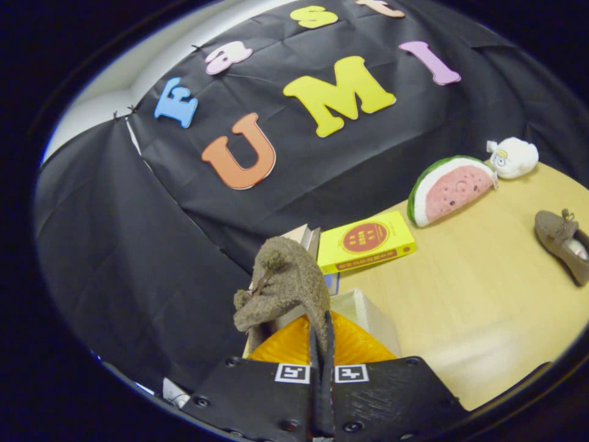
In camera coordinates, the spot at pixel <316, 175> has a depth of 77 cm.
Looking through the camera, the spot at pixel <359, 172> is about 73 cm away.
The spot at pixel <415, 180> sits 69 cm from the camera.
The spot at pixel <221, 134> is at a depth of 76 cm.
